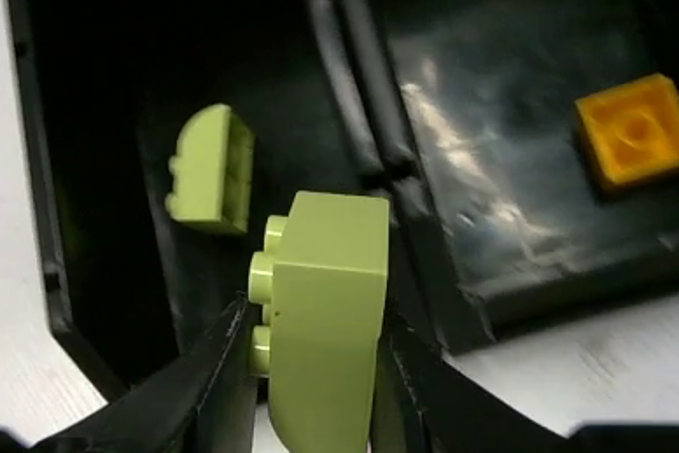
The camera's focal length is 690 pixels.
Tell me if the small yellow-green plastic brick at (214,161) would slide into a 0.02 m opening without touching the sides.
No

The small yellow-green plastic brick at (214,161) — depth? No need to be exact.
0.27 m

Let me know the depth of the small orange brick at (637,128). No need to be exact.
0.25 m

The length of the small yellow-green plastic brick at (214,161) is what? No need to be exact.
0.05 m

how far apart the small yellow-green plastic brick at (214,161) and the small orange brick at (637,128)
No need to be exact.
0.16 m

